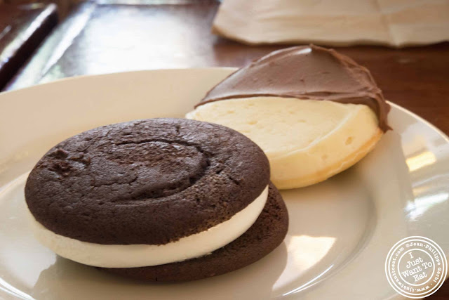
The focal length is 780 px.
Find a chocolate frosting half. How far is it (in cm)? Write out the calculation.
Position in the image: (305, 80)
Edges: (208, 91), (377, 86)
Apparent size = √((377 − 208)² + (91 − 86)²) = 169 px
True size ≈ 7.0 cm
Depth = focal length × true size ÷ apparent size = 780 × 7.0 ÷ 169 = 32.3 cm
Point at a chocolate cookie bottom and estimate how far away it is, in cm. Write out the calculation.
Position in the image: (227, 253)
Edges: (101, 269), (287, 221)
Apparent size = √((287 − 101)² + (269 − 221)²) = 192 px
True size ≈ 6.0 cm
Depth = focal length × true size ÷ apparent size = 780 × 6.0 ÷ 192 = 24.4 cm
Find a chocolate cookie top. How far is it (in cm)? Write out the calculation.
Position in the image: (145, 182)
Edges: (25, 197), (267, 167)
Apparent size = √((267 − 25)² + (197 − 167)²) = 244 px
True size ≈ 7.6 cm
Depth = focal length × true size ÷ apparent size = 780 × 7.6 ÷ 244 = 24.3 cm
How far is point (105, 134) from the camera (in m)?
0.27
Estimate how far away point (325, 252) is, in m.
0.26
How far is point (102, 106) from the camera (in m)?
0.35
